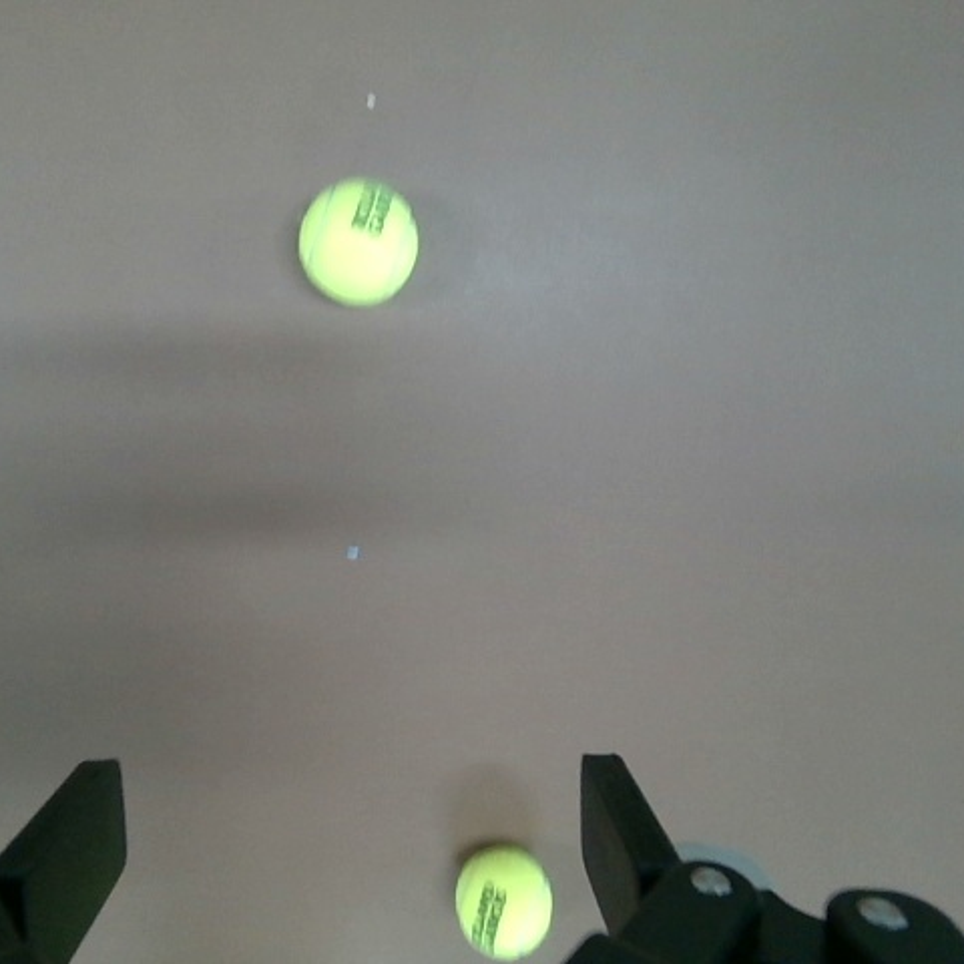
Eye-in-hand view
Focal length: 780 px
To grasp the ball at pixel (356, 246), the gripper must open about 0.067 m.
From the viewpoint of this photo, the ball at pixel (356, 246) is 0.424 m away.
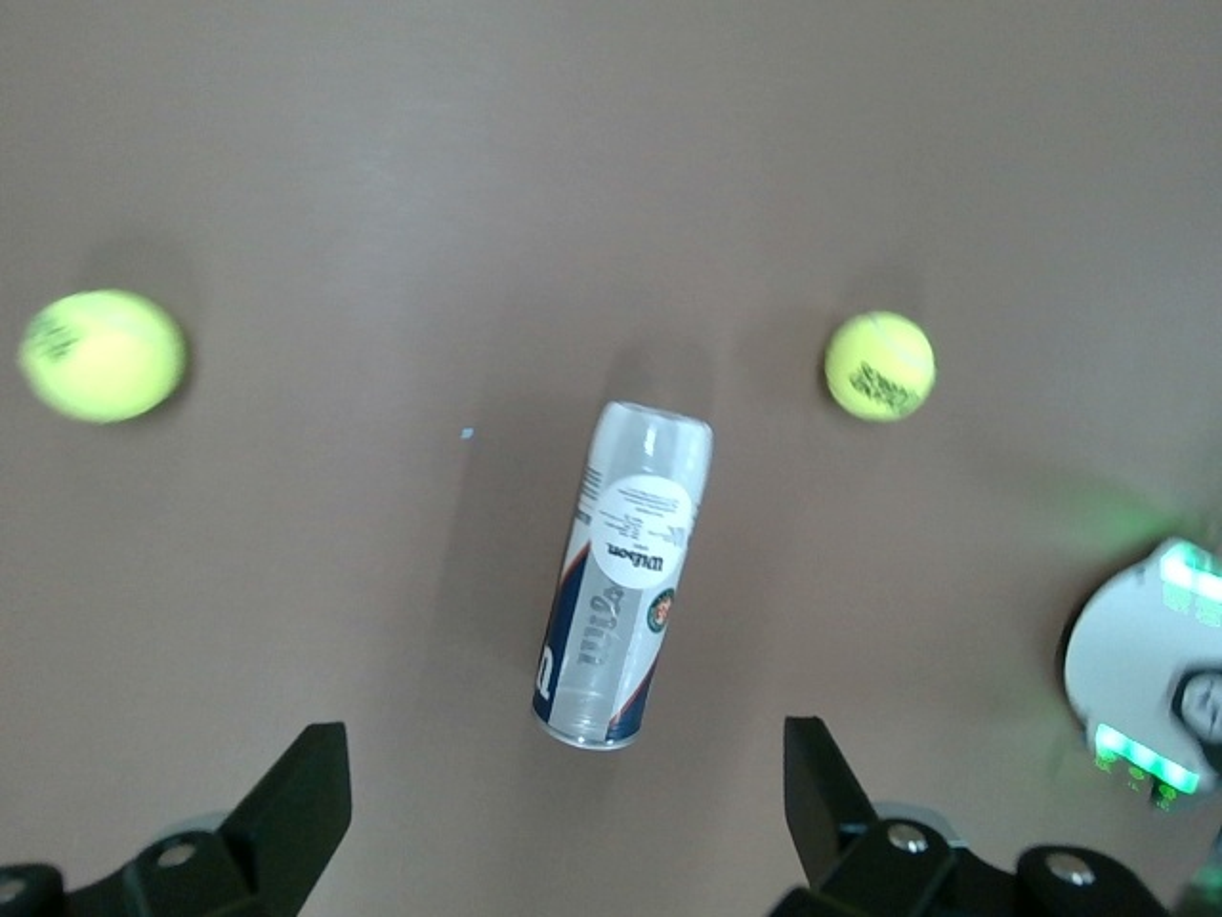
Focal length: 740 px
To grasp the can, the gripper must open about 0.073 m.
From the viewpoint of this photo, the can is 0.441 m away.
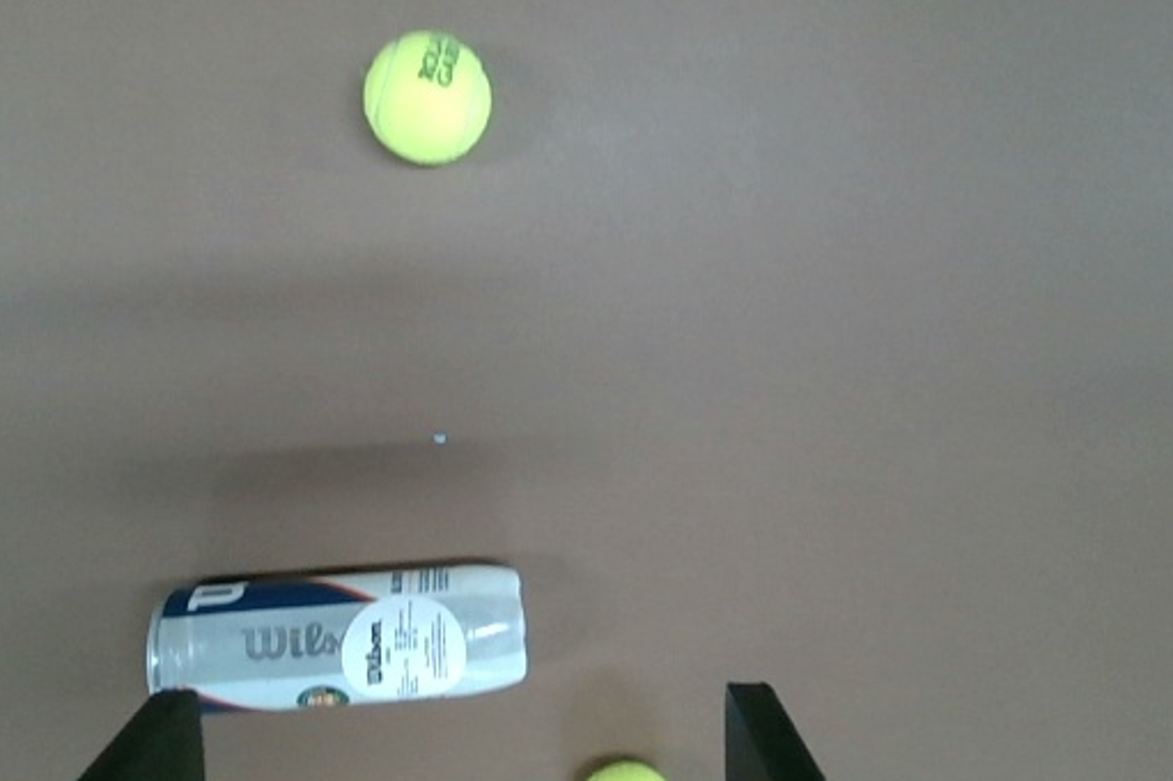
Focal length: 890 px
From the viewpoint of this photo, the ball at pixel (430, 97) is 0.456 m away.
